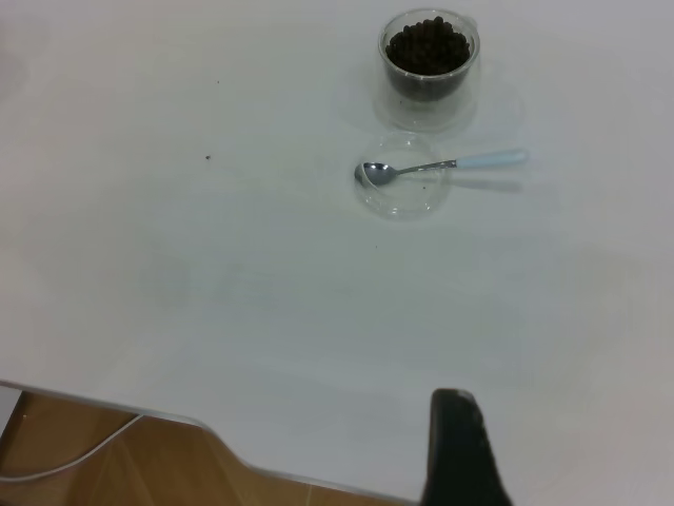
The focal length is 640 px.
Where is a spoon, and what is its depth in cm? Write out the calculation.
Location: (380, 174)
Opposite edges: (355, 176), (526, 160)
Apparent span = √((526 - 355)² + (176 - 160)²) = 172 px
True span ≈ 15.6 cm
Depth = focal length × true span / apparent span = 640 × 15.6 / 172 = 58.0 cm
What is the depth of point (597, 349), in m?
0.495
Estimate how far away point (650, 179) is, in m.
0.570
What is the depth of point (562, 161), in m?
0.584
